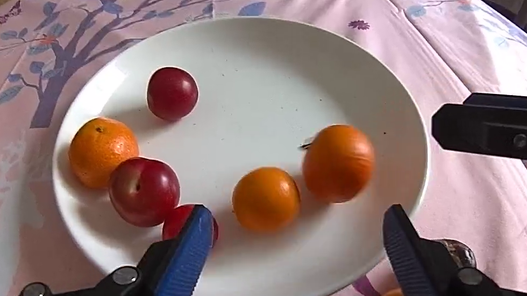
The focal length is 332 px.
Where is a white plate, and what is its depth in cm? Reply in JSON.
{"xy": [280, 76], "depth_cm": 28.9}
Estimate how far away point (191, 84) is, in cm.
23.2
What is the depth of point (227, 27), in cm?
29.8
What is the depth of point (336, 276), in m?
0.148
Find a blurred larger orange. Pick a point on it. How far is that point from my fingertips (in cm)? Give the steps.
Where the fingertips would meet: pixel (296, 215), depth ≈ 13.1 cm
Blurred larger orange: pixel (338, 162), depth ≈ 17.8 cm
Ahead = object depth - fingertip depth = 17.8 - 13.1 = 4.7 cm
Right of the fingertips ≈ 2.3 cm
Down from the fingertips ≈ -1.7 cm
Straight-line distance = sqrt(ahead^2 + right^2 + down^2) = sqrt(4.7^2 + 2.3^2 + (-1.7)^2) = 5.5 cm
